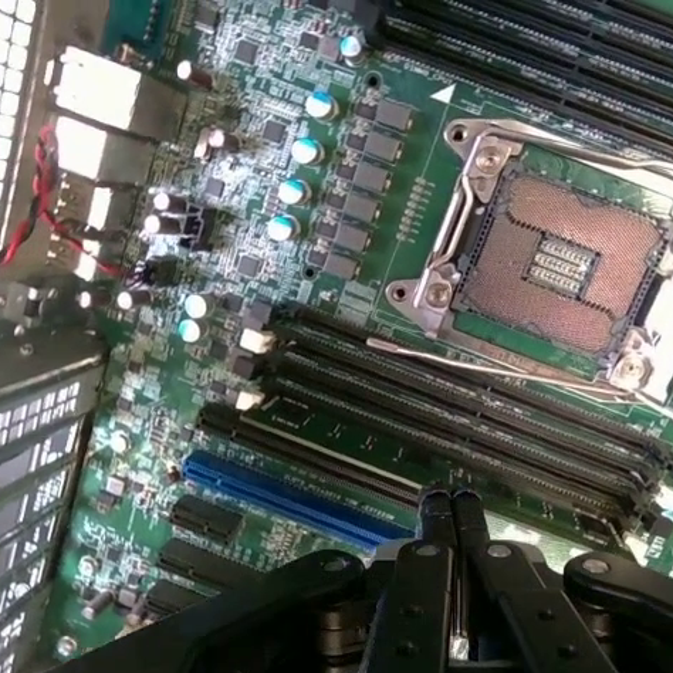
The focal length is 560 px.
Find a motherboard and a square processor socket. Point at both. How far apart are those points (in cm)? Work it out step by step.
Motherboard: at (518, 252), depth ≈ 18.5 cm
Square processor socket: at (562, 259), depth ≈ 18.6 cm
Difference across the image ≈ 1.5 cm
Depth difference = 18.6 - 18.5 = 0.1 cm
Distance = sqrt(difference across the image^2 + depth difference^2) = sqrt(1.5^2 + 0.1^2) = 1.5 cm
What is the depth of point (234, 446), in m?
0.212
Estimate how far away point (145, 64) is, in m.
0.184
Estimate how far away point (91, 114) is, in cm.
16.2
